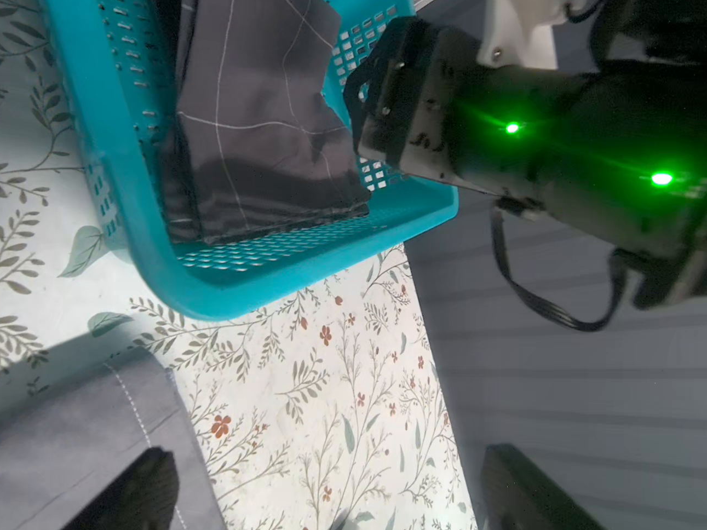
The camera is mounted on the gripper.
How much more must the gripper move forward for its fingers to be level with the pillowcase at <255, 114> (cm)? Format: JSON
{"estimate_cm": 23.0}
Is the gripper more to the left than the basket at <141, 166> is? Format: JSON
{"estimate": false}
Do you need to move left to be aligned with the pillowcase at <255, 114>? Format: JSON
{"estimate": true}
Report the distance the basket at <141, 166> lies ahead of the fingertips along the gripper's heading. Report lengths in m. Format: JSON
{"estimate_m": 0.063}
